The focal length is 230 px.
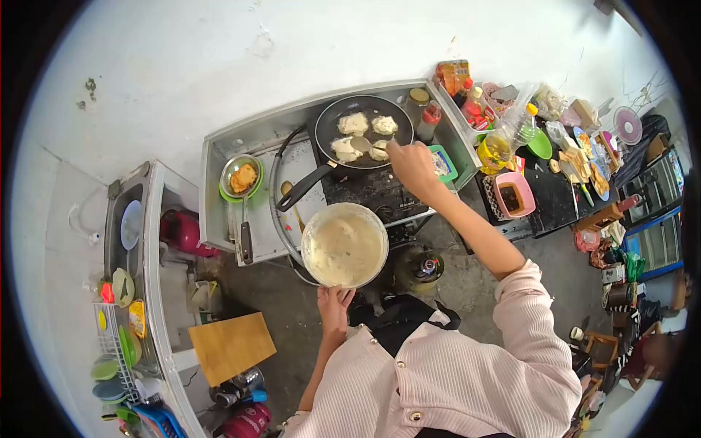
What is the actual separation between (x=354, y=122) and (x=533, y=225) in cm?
68.5

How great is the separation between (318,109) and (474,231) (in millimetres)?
557

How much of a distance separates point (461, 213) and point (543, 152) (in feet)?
2.258

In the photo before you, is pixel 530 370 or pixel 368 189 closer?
pixel 530 370

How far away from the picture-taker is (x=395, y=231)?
1216 millimetres

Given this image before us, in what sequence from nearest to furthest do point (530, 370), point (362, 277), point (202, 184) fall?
1. point (530, 370)
2. point (362, 277)
3. point (202, 184)

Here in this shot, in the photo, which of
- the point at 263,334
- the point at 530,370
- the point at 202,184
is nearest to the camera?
the point at 530,370

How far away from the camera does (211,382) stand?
24.29 inches

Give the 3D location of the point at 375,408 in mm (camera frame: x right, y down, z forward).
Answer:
(21, 189, 173)

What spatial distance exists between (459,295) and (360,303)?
0.635 m

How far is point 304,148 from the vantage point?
75.9 cm

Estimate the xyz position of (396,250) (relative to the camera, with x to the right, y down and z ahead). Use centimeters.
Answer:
(22.7, 14.3, 121.8)

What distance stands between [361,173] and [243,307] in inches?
48.27

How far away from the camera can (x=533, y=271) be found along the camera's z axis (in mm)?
264

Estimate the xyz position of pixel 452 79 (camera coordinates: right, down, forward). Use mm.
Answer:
(347, -518, 624)

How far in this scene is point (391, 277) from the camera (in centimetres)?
124.5

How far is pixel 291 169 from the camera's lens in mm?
730

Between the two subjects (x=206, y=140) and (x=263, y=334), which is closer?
(x=206, y=140)

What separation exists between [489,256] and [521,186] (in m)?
0.487

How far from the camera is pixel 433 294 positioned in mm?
1294

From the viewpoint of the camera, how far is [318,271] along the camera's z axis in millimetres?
503

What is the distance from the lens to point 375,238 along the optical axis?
521 millimetres
